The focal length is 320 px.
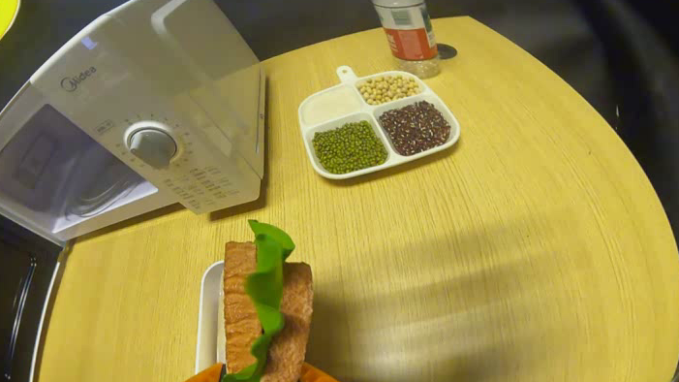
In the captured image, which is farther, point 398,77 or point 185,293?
point 398,77

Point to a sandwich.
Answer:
(265, 330)

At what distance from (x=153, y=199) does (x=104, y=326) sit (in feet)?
0.660

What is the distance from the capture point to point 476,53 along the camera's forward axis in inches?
14.83

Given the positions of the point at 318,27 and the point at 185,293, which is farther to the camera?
the point at 318,27

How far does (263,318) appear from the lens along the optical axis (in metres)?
0.104

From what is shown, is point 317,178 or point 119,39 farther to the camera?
point 317,178

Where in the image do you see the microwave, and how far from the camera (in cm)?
(136, 136), 19.9 cm

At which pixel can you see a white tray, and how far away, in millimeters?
[210, 320], 209 millimeters

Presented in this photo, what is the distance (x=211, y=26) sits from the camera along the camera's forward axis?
30.4cm

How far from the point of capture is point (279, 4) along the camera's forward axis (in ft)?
1.462

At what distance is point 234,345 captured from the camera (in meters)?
0.102

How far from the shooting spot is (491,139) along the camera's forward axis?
283 mm

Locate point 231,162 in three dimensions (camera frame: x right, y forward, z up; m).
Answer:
(-0.092, 0.257, 0.030)

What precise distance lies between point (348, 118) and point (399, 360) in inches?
10.46

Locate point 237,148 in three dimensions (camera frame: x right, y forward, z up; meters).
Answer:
(-0.091, 0.273, 0.046)

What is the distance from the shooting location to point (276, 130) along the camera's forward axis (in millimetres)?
379

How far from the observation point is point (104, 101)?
0.169 metres

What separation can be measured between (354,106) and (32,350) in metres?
0.642

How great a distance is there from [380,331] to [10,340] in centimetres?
55.1
